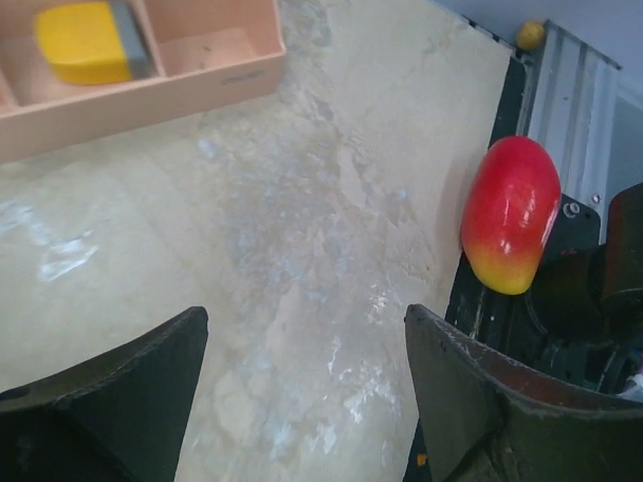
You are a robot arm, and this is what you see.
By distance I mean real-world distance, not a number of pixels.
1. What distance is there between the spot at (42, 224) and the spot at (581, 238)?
Approx. 39.8 cm.
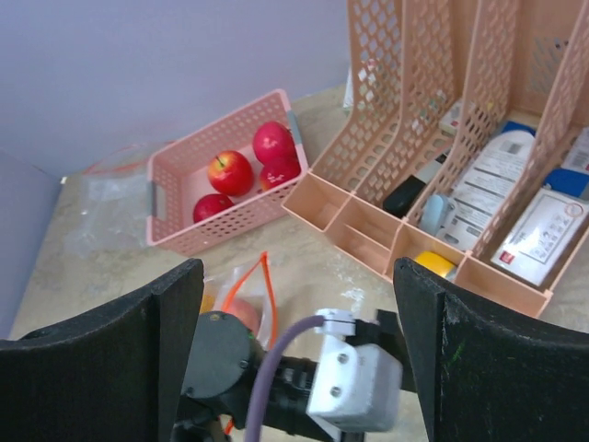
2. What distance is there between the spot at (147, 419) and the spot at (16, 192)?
Approx. 102.3 cm.
